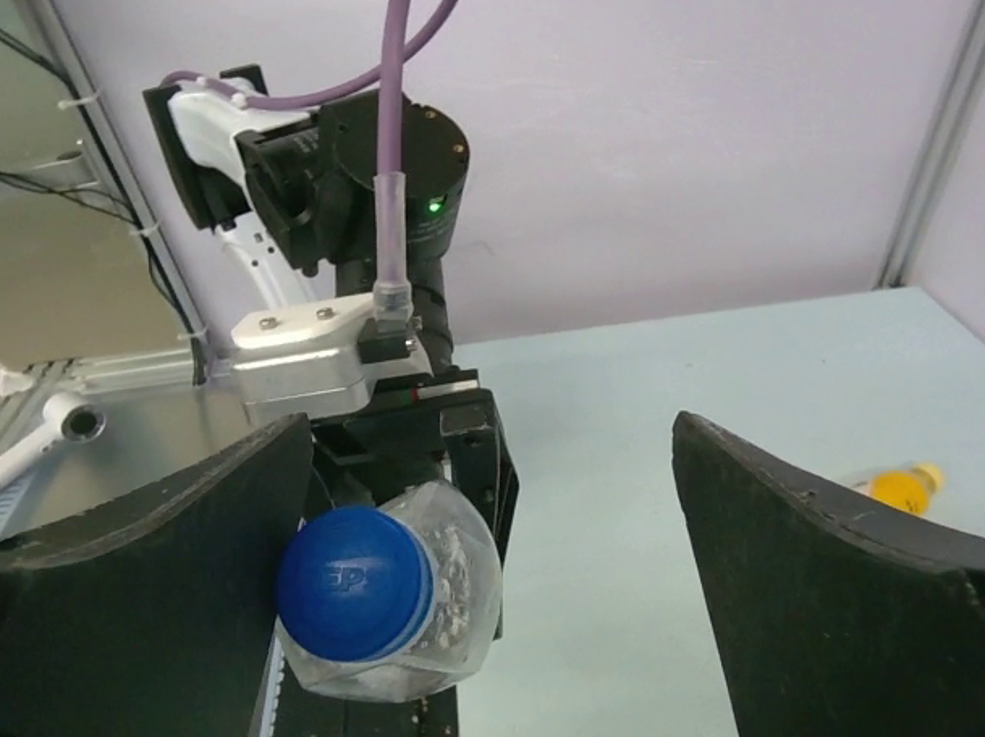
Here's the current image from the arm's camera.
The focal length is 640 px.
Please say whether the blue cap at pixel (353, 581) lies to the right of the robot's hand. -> No
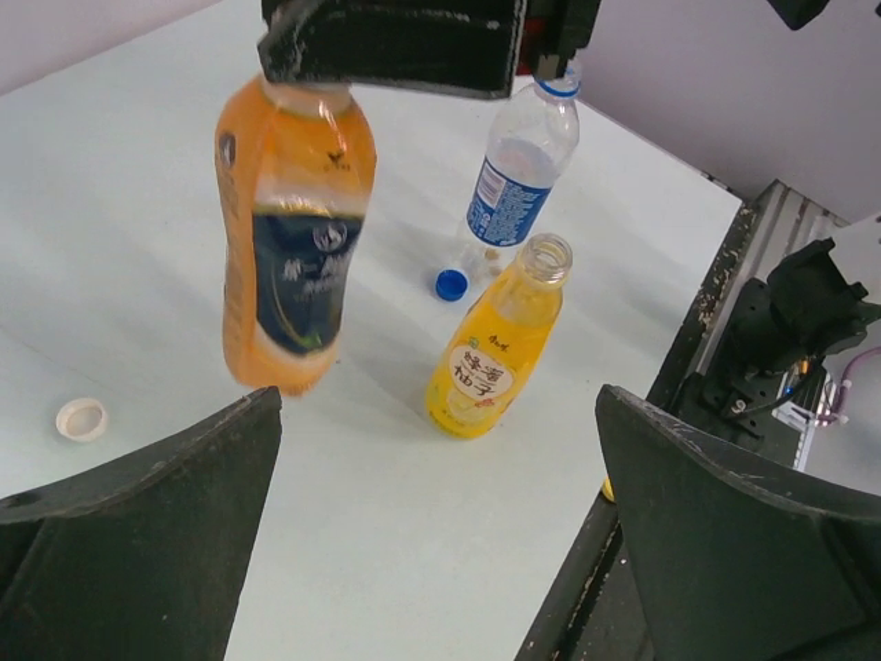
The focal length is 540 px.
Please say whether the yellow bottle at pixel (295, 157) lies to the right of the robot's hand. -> No
